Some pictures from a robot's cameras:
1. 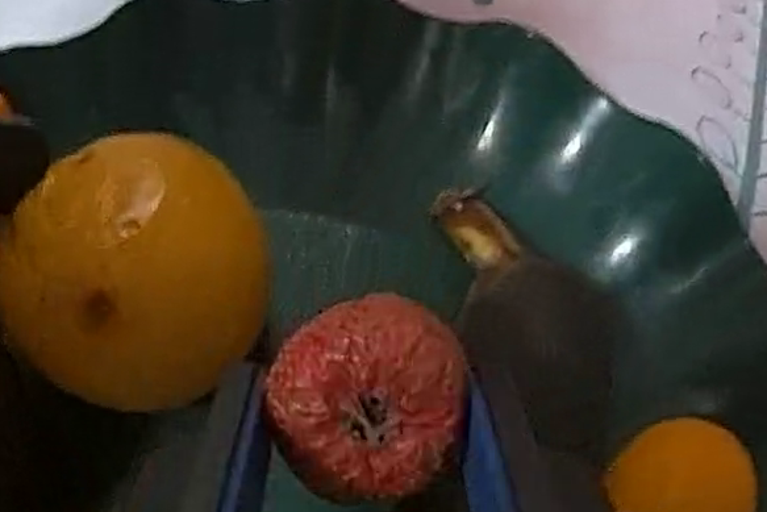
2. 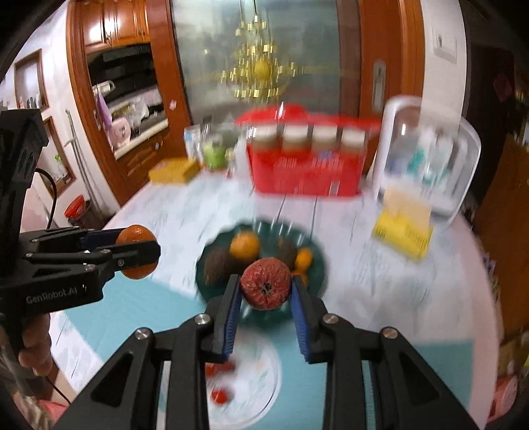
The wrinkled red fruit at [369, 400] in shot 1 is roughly 2.9 centimetres across.
